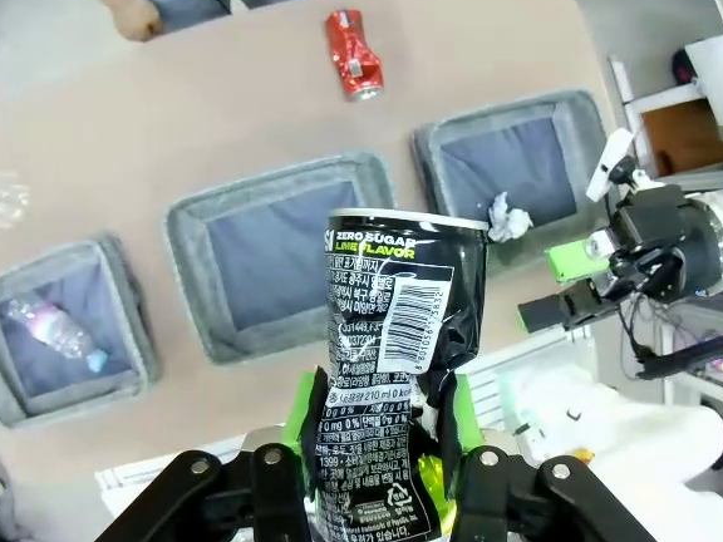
Under 30 cm from the camera, the black-and-white printed can located at (392, 345)?
Yes.
Under 50 cm from the camera, the spot at (653, 233)?
Yes.
Under 6 cm from the camera, the spot at (280, 443)?
No.
Under 100 cm from the camera, the spot at (657, 50)?
No.
Under 40 cm from the camera, the spot at (369, 141)?
No.
Under 30 cm from the camera, the spot at (428, 161)?
No.
Which of the spot at (559, 208) and the spot at (4, 518) is at the front, depth-wise?
The spot at (559, 208).
Kindly provide the distance between the spot at (4, 518) and the black-and-white printed can located at (392, 345). (in centimetres)
About 234.6 cm.
